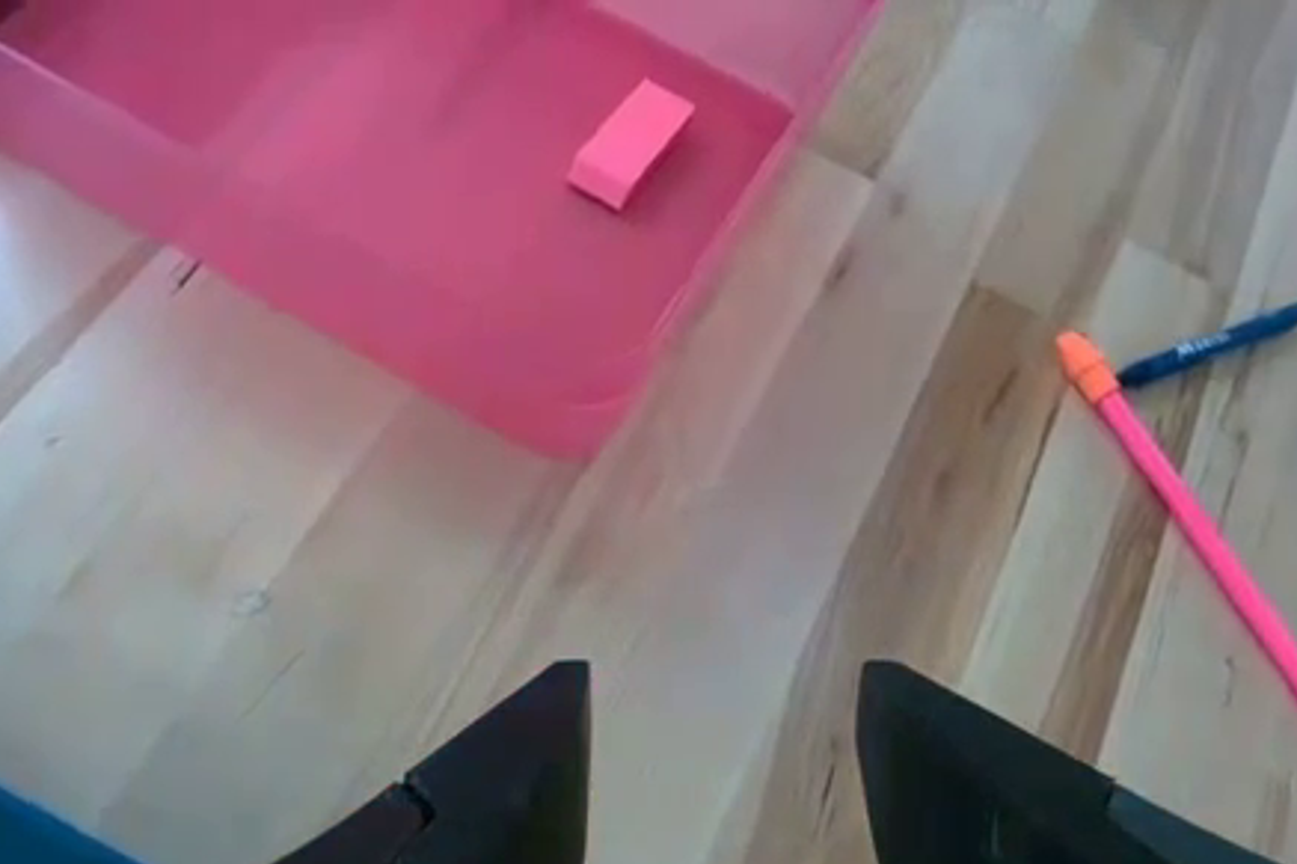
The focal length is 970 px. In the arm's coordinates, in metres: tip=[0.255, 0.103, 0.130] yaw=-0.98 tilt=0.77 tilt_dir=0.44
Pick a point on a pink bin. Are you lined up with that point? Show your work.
Pink bin: pixel (327, 138)
Going straight down, the gripper lands at: (617, 849)
Gap right in the image ≈ -0.096 m
Gap up in the image ≈ 0.217 m
Image right, in the arm's axes = (cos(yaw), sin(yaw)) = (cos(-0.98), sin(-0.98)) = (0.557, -0.830)
Image up, in the arm's axes = (-sin(yaw), cos(yaw)) = (0.830, 0.557)
Move = gap right × image right + gap up × image up = -0.096 × (0.557, -0.830) + 0.217 × (0.830, 0.557) = (0.127, 0.201) m
Goal = tip + move = (0.255, 0.103) + (0.127, 0.201) = (0.382, 0.304) m
Length of the move = √(0.127² + 0.201²) = 0.238 m
Lined up (within 0.02 m)? 0.238 ≥ 0.02, so no
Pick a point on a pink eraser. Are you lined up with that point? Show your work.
Pink eraser: pixel (630, 144)
Going straight down, the gripper lands at: (617, 849)
Gap right in the image ≈ 0.001 m
Gap up in the image ≈ 0.221 m
Image right, in the arm's axes = (cos(yaw), sin(yaw)) = (cos(-0.98), sin(-0.98)) = (0.557, -0.830)
Image up, in the arm's axes = (-sin(yaw), cos(yaw)) = (0.830, 0.557)
Move = gap right × image right + gap up × image up = 0.001 × (0.557, -0.830) + 0.221 × (0.830, 0.557) = (0.184, 0.122) m
Goal = tip + move = (0.255, 0.103) + (0.184, 0.122) = (0.439, 0.225) m
Length of the move = √(0.184² + 0.122²) = 0.221 m
Lined up (within 0.02 m)? 0.221 ≥ 0.02, so no
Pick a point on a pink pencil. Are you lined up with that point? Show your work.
Pink pencil: pixel (1084, 366)
Going straight down, the gripper lands at: (617, 849)
Gap right in the image ≈ 0.152 m
Gap up in the image ≈ 0.152 m
Image right, in the arm's axes = (cos(yaw), sin(yaw)) = (cos(-0.98), sin(-0.98)) = (0.557, -0.830)
Image up, in the arm's axes = (-sin(yaw), cos(yaw)) = (0.830, 0.557)
Move = gap right × image right + gap up × image up = 0.152 × (0.557, -0.830) + 0.152 × (0.830, 0.557) = (0.211, -0.041) m
Goal = tip + move = (0.255, 0.103) + (0.211, -0.041) = (0.466, 0.062) m
Length of the move = √(0.211² + (-0.041)²) = 0.215 m
Lined up (within 0.02 m)? 0.215 ≥ 0.02, so no
